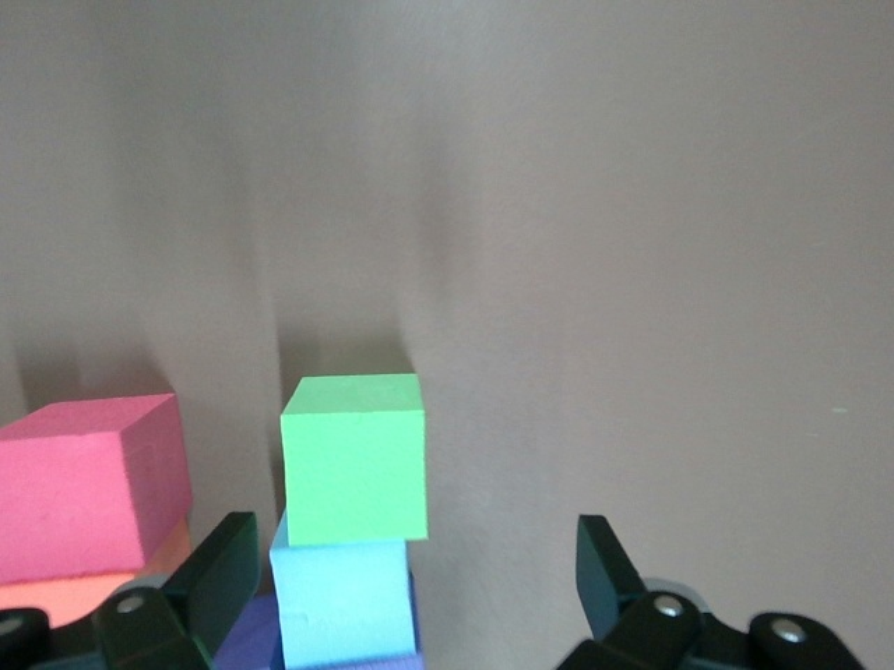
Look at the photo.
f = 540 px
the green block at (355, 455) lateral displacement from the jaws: Left 1.1 in
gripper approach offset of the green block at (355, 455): 2.2 in
